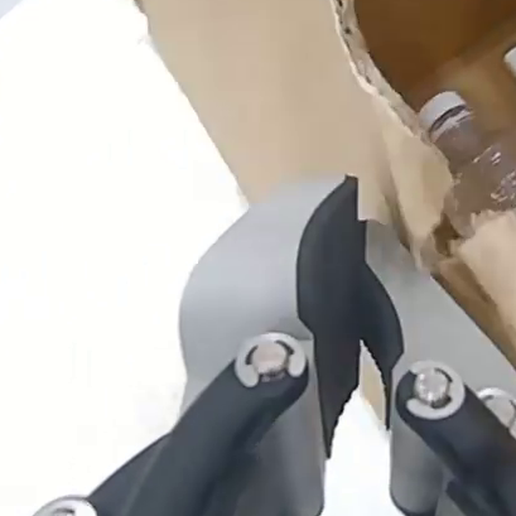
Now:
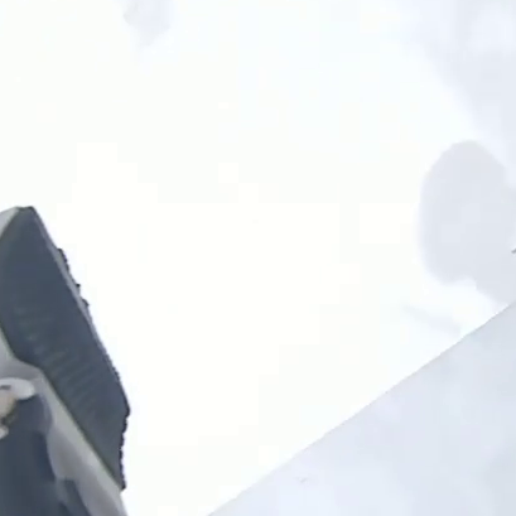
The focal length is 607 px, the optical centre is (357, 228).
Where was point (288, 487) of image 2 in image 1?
out of view
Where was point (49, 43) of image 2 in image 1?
[76, 447]
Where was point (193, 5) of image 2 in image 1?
hidden
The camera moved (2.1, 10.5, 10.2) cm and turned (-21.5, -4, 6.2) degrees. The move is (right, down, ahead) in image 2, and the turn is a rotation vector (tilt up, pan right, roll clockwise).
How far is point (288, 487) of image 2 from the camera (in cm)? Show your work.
Match in image 1: out of view, so can't triangulate
Depth ≈ 102.4 cm
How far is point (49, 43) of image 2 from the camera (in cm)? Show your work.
Match in image 1: (76, 447)
Lens distortion: too large to triangulate
Depth ≈ 32.0 cm
